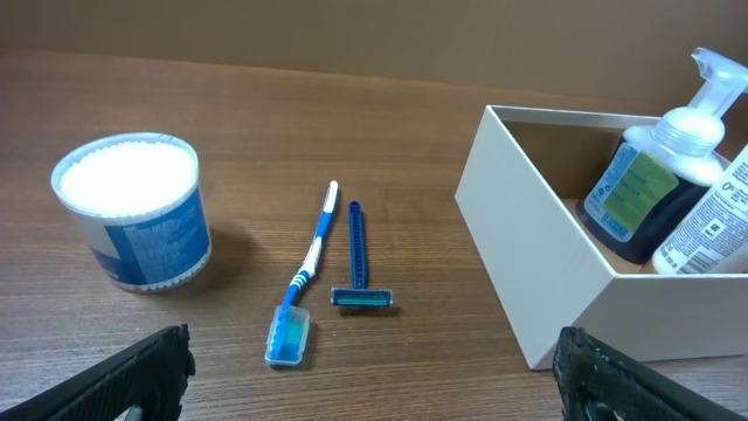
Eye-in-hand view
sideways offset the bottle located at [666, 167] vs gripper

right: 9.1 in

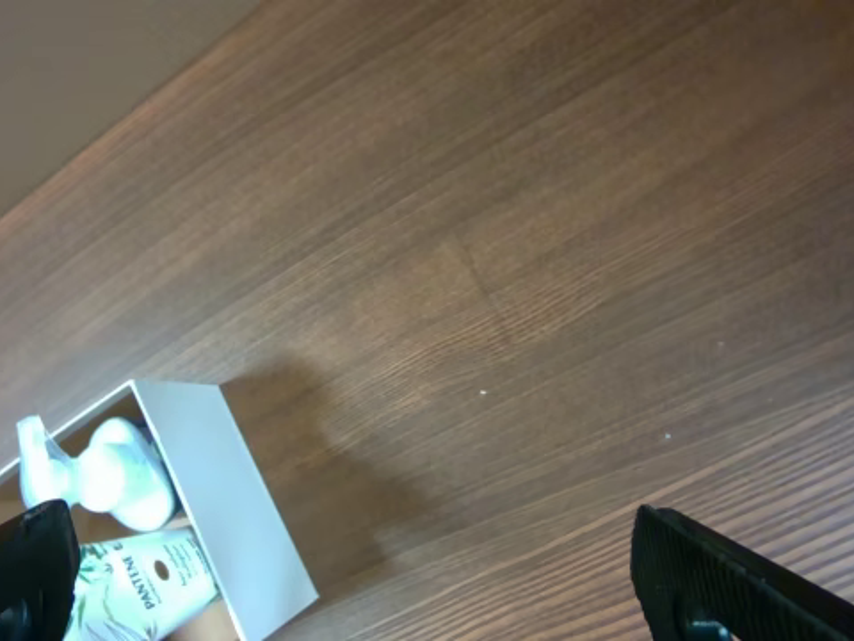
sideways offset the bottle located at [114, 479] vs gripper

left: 6.2 in

